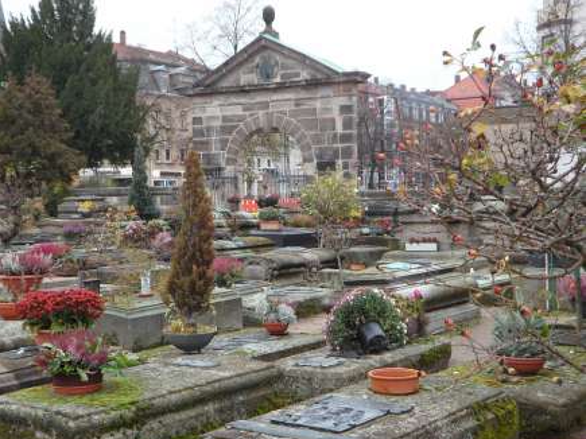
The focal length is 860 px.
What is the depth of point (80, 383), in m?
6.65
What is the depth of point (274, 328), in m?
10.17
